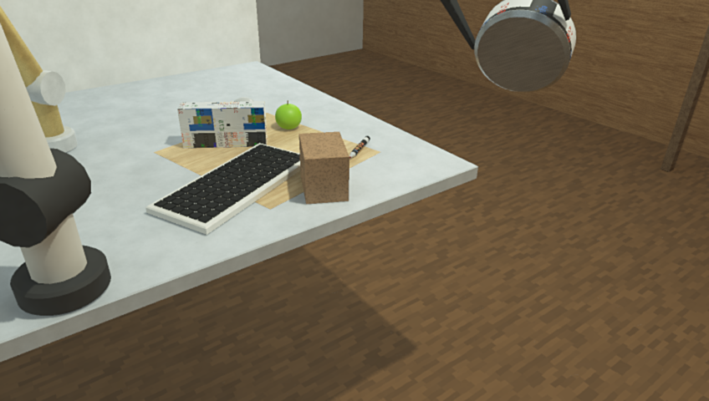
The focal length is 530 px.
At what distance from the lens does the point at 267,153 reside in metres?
1.043

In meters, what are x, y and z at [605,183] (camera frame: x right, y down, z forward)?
(1.117, -0.076, 2.357)

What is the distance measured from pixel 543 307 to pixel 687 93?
53.05 inches

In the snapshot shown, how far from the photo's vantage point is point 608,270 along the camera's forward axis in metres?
1.801

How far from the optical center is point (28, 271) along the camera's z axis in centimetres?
67.8

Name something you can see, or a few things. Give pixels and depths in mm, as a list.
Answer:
- can [525,44]: 467 mm
- box [222,124]: 1079 mm
- keyboard [227,189]: 913 mm

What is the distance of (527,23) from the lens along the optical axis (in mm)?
452

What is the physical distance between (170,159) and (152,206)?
21.3cm

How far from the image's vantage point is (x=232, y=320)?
1.563m

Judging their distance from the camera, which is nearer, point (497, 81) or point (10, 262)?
point (497, 81)

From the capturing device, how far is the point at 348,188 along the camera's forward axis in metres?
0.903

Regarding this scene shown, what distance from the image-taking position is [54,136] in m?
1.056

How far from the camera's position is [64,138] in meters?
1.057

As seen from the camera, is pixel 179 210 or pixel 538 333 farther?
pixel 538 333

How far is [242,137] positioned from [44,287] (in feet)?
1.728

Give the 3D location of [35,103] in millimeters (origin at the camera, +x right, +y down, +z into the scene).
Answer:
(-611, -187, 1016)

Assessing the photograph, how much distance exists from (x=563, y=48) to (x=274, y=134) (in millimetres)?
796

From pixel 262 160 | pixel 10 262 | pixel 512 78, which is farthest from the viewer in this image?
pixel 262 160
